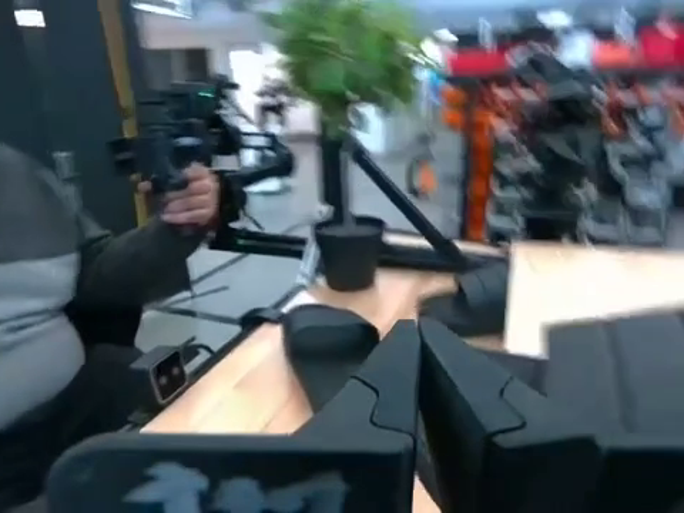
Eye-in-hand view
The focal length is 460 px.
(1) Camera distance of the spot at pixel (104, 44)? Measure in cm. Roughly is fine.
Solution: 188 cm
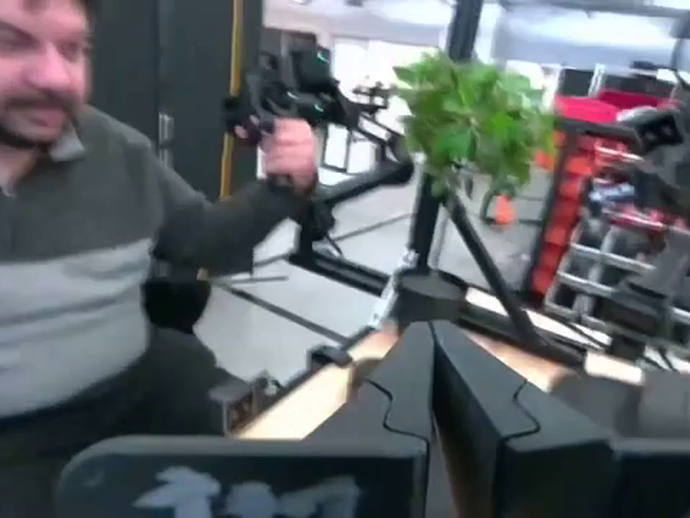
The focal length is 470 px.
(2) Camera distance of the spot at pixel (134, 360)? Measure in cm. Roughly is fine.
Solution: 80 cm
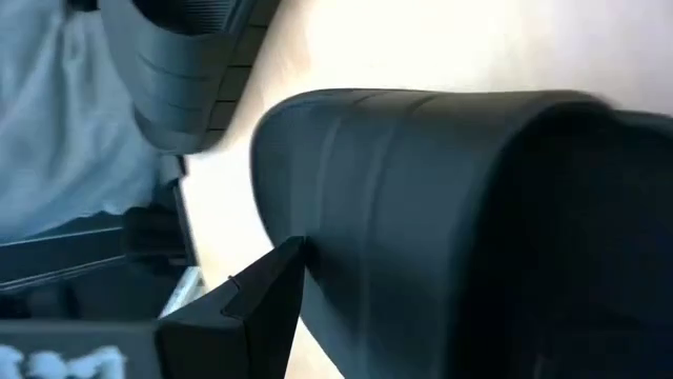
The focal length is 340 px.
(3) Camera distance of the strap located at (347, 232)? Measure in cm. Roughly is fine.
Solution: 9 cm
